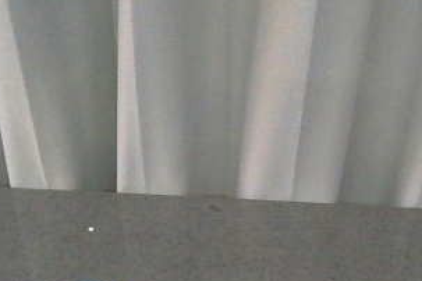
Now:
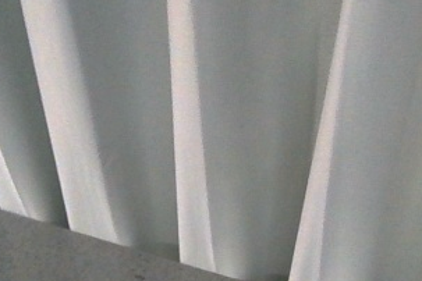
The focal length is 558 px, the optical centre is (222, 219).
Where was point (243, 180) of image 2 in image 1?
[60, 84]
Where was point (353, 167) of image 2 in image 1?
[153, 49]
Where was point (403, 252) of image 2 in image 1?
[208, 129]
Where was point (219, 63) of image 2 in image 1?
out of view
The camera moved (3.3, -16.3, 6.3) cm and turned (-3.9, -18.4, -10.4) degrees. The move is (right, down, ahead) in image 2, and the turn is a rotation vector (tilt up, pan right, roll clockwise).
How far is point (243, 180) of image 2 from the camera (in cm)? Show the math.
Match in image 1: (60, 84)
Lens distortion: small
Without the rotation = (60, 84) rotated by (3.9, 18.4, 10.4) degrees = (271, 37)
Shift in y = 37 - 180 = -143 px
Pixels from centre = 37 - 219 = -182 px
Depth = (focal length × move down - pixels from centre × move ahead) / shift = (558 × (-16.3) - (-182) × 6.3) / (-143) = (-9095.4 - (-1146.6)) / (-143) = -7948.8 / (-143) = 55.6 cm
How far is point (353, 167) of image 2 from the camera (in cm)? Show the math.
Match in image 1: (153, 49)
Lens distortion: small
Without the rotation = (153, 49) rotated by (3.9, 18.4, 10.4) degrees = (371, 9)
Shift in y = 9 - 167 = -158 px
Pixels from centre = 9 - 219 = -210 px
Depth = (focal length × move down - pixels from centre × move ahead) / shift = (558 × (-16.3) - (-210) × 6.3) / (-158) = (-9095.4 - (-1323)) / (-158) = -7772.4 / (-158) = 49.2 cm
